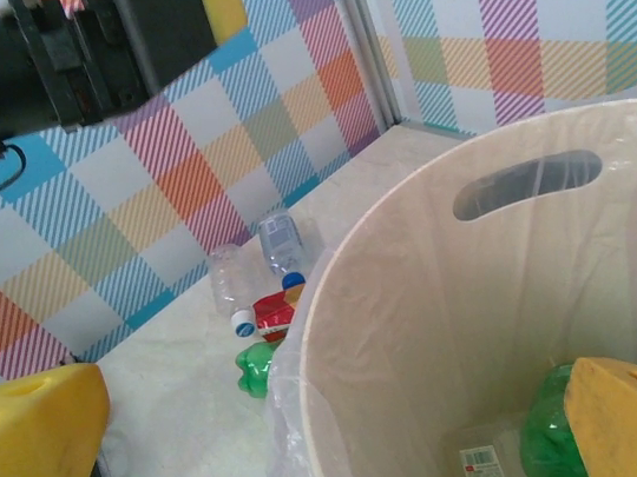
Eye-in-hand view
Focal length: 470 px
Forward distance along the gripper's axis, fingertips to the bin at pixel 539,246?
Roughly 19.7 cm ahead of the tips.
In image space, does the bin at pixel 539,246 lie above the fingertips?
Yes.
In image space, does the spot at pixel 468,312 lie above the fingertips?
Yes.
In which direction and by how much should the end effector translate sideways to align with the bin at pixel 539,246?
From here, 13.7 cm right.
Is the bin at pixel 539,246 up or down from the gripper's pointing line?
Go down.
